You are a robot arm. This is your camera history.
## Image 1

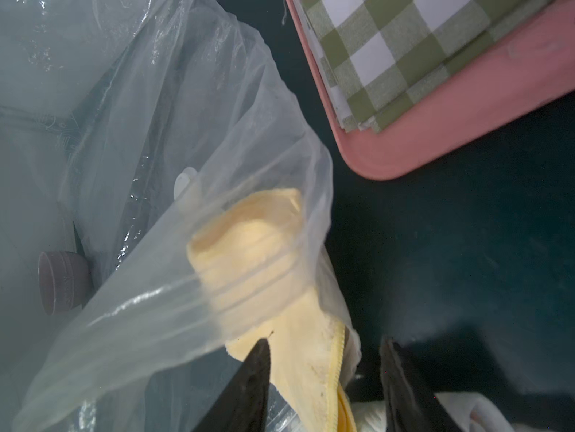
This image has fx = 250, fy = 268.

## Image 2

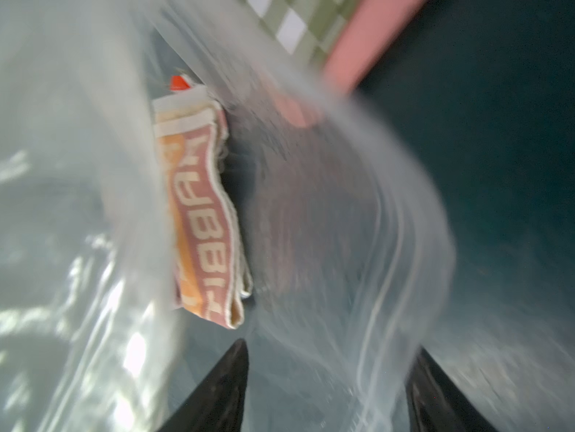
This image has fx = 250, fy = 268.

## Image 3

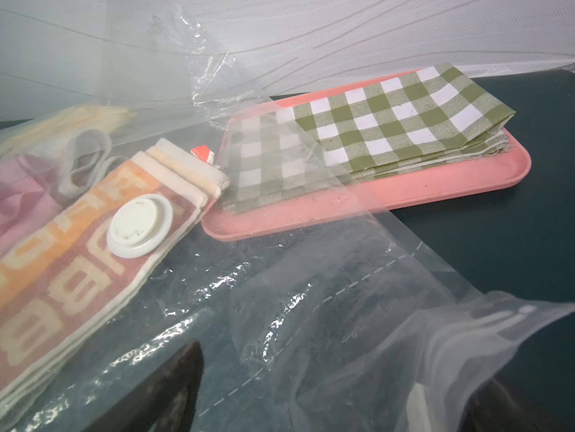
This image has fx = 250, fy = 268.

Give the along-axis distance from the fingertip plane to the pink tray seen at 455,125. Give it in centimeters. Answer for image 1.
About 9.2 centimetres

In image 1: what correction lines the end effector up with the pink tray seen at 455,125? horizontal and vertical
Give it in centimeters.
Right: 8.3 centimetres / up: 6.8 centimetres

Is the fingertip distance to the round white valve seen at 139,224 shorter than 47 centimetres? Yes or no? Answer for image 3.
Yes

